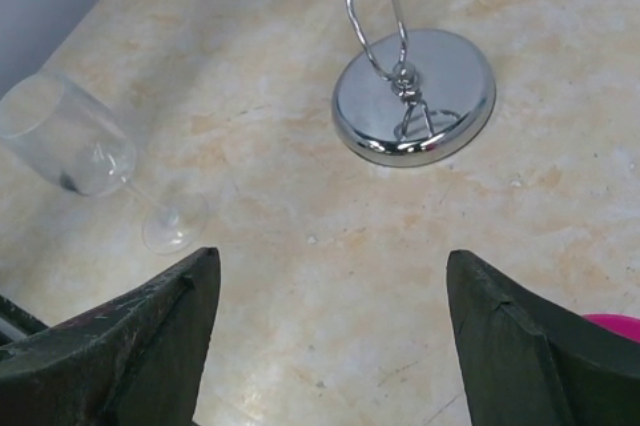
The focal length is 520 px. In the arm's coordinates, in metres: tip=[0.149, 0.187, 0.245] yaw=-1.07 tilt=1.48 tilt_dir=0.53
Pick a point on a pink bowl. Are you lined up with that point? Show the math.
Pink bowl: pixel (630, 325)
Going straight down, the gripper lands at: (449, 421)
Error right in the image ≈ 0.087 m
Error up in the image ≈ -0.004 m
Image right, in the arm's axes = (cos(yaw), sin(yaw)) = (cos(-1.07), sin(-1.07)) = (0.480, -0.877)
Image up, in the arm's axes = (-sin(yaw), cos(yaw)) = (0.877, 0.480)
Move = error right × image right + error up × image up = 0.087 × (0.480, -0.877) + (-0.004) × (0.877, 0.480) = (0.038, -0.078) m
Goal = tip + move = (0.149, 0.187) + (0.038, -0.078) = (0.187, 0.109) m
Distance to move = √(0.038² + (-0.078)²) = 0.087 m
Lined up (within 0.02 m)? 0.087 ≥ 0.02, so no
